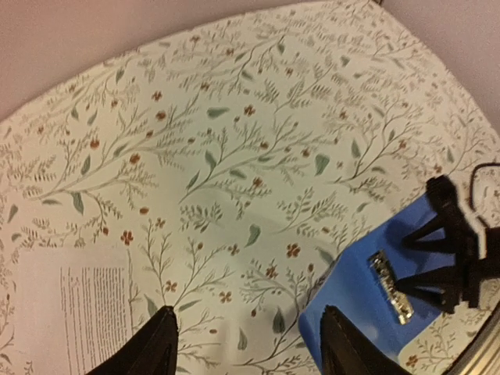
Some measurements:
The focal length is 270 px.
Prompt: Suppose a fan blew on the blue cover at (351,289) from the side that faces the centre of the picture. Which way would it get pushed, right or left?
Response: right

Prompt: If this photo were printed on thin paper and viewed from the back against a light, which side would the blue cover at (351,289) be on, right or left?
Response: left

